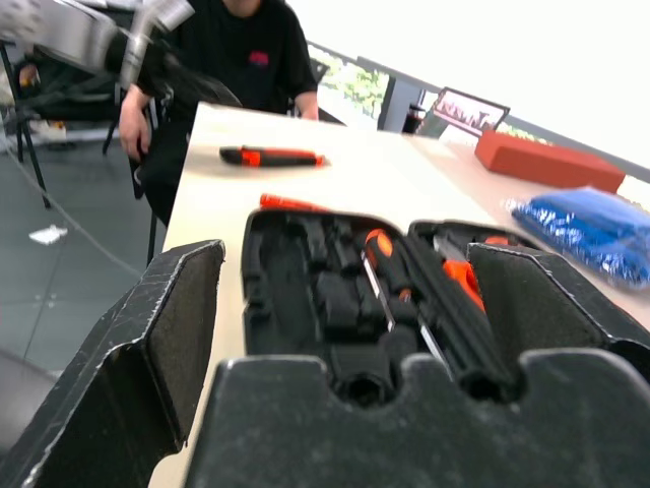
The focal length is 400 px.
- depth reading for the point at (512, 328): 8.1 cm
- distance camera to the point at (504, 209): 57.9 cm
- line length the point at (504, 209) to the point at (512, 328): 55.1 cm
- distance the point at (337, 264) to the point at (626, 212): 39.6 cm
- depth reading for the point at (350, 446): 4.1 cm
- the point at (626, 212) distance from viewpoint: 48.9 cm
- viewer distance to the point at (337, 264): 34.0 cm
